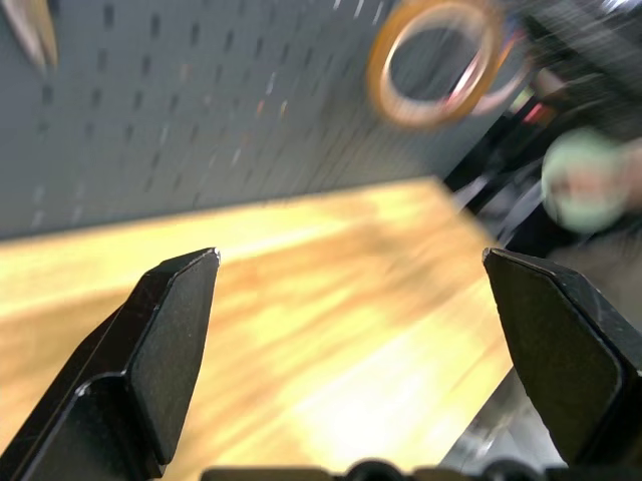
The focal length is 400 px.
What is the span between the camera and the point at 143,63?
0.236m

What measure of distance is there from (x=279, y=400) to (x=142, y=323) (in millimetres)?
232

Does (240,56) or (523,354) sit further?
(240,56)

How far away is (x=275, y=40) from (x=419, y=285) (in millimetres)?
287

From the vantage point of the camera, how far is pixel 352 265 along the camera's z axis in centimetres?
41.2

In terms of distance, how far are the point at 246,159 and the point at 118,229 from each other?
0.123 metres

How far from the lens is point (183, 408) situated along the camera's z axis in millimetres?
80

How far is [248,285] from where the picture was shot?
0.332 m

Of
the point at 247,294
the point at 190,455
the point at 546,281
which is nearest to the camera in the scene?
the point at 546,281

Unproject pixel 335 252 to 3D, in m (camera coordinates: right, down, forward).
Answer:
(0.016, 0.011, 0.412)

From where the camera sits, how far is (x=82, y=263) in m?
0.276

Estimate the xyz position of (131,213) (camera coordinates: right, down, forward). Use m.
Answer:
(-0.153, -0.023, 0.322)

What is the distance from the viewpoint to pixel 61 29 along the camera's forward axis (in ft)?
0.647

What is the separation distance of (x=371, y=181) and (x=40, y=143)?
1.314 feet

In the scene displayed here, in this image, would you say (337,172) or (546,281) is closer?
(546,281)

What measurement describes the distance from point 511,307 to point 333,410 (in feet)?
0.742

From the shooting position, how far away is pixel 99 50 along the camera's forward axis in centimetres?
21.6

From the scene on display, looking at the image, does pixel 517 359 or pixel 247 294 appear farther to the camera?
pixel 247 294

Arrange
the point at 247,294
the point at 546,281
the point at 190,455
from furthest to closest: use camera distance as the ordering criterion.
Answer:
the point at 247,294
the point at 190,455
the point at 546,281

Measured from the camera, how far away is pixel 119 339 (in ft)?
0.212

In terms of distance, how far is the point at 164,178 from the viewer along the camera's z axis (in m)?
0.316

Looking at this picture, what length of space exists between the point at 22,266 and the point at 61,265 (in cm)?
2.2

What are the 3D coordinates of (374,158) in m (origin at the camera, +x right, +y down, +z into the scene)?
(0.070, -0.108, 0.516)
